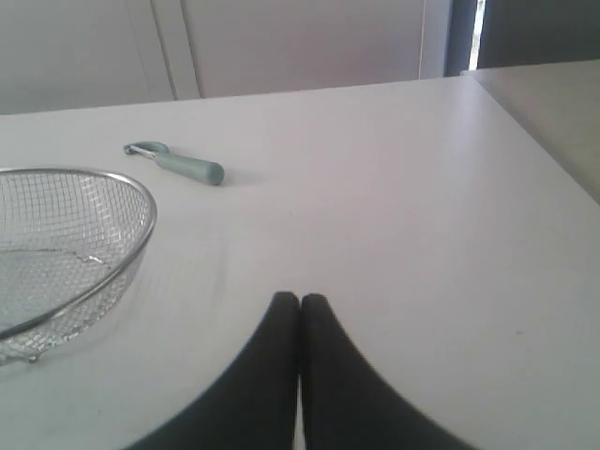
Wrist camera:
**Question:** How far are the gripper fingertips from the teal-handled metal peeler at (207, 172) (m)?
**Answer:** 0.392

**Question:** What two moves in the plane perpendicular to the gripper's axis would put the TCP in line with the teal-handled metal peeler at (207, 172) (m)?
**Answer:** left: 0.095, then down: 0.066

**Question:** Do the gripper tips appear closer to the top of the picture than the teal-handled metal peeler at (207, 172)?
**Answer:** no

